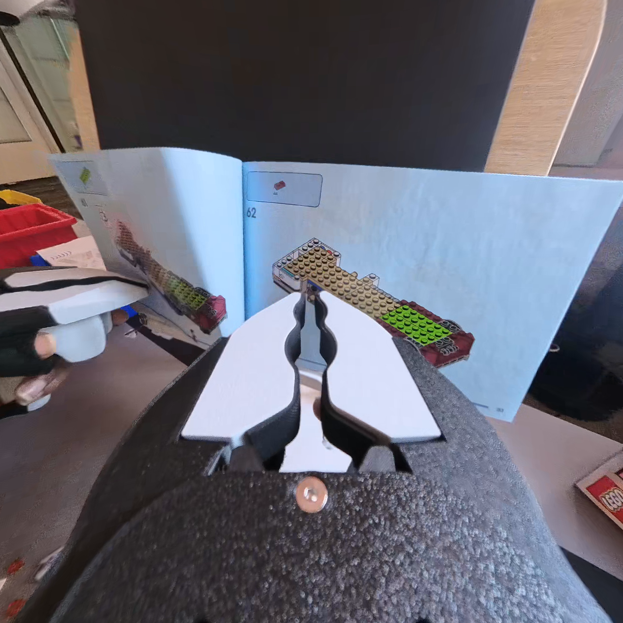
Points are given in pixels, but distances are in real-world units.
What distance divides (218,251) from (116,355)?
0.391 metres

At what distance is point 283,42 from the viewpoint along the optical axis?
0.137m

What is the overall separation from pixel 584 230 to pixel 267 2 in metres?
0.190

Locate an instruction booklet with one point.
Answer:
(438,236)

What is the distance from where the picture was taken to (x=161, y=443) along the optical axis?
0.203 feet

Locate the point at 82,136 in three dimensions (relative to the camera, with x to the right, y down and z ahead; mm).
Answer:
(-200, -153, 229)

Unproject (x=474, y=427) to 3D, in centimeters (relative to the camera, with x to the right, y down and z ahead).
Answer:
(4.1, 2.9, 6.5)

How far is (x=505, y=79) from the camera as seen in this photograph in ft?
0.365

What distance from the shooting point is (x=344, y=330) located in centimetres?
9.9

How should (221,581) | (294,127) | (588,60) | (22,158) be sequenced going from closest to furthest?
(221,581) < (588,60) < (294,127) < (22,158)

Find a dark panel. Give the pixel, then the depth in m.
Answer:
(303,67), 0.137 m

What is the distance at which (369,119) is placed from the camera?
13.3 cm

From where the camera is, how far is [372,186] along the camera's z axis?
0.461 ft

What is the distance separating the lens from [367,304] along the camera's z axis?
0.157m

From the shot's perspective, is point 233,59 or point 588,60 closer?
point 588,60

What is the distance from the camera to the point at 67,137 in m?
4.271

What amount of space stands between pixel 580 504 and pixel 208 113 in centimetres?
45.5

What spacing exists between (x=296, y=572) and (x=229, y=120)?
0.670ft

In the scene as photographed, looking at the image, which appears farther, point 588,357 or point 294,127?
point 588,357

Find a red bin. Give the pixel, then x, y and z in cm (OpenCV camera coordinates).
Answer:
(30,229), at (-59.5, -17.3, 55.4)
